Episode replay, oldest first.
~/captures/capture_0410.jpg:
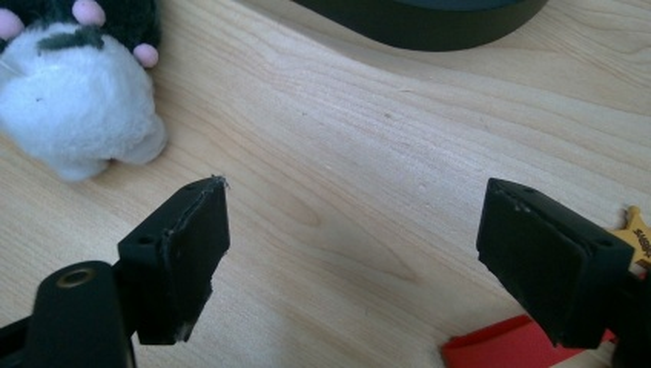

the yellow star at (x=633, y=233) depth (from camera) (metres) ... 0.144
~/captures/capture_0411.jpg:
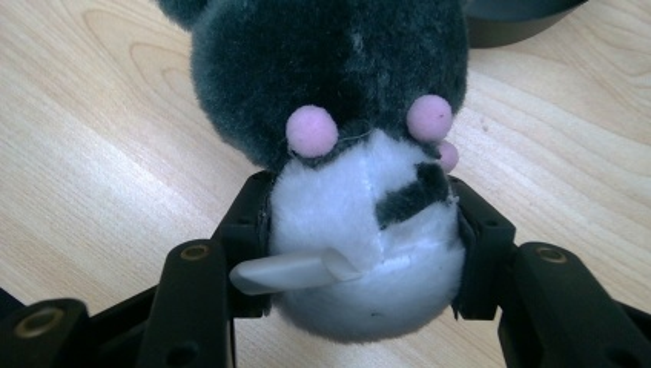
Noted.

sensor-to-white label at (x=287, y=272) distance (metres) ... 0.072
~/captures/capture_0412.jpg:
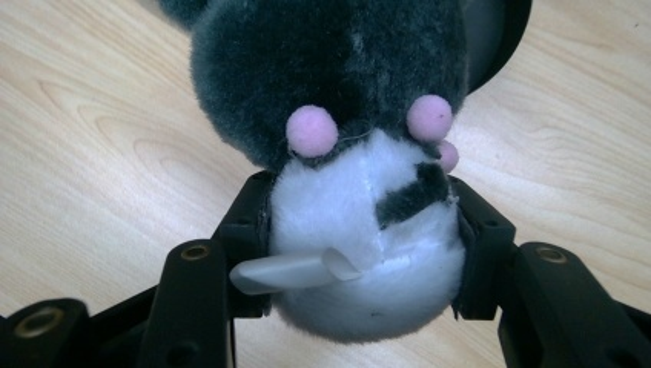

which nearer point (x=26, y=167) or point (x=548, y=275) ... point (x=548, y=275)
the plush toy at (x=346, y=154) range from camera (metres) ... 0.078
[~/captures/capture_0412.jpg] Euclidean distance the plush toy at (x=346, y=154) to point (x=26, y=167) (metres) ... 0.249
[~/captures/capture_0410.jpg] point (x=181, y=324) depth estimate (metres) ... 0.071
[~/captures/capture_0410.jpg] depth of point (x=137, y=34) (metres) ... 0.145
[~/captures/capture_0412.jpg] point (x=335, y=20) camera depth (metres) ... 0.072
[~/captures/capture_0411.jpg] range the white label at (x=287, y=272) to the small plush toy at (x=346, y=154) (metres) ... 0.029
